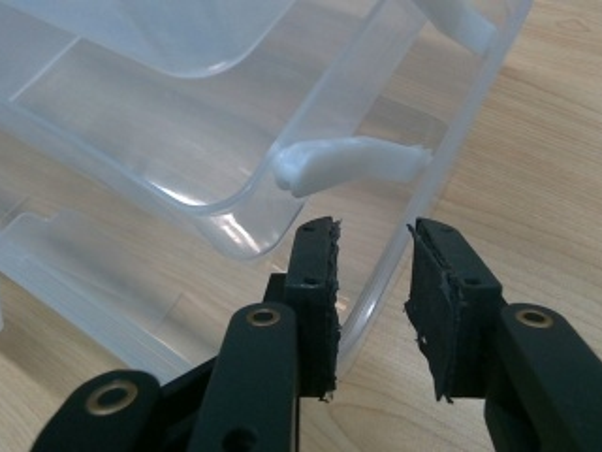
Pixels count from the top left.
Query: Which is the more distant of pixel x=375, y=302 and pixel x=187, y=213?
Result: pixel x=187, y=213
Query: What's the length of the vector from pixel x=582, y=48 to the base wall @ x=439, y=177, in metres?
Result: 0.140 meters
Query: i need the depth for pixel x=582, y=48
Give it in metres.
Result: 0.246 meters
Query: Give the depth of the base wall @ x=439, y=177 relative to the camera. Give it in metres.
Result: 0.217 meters
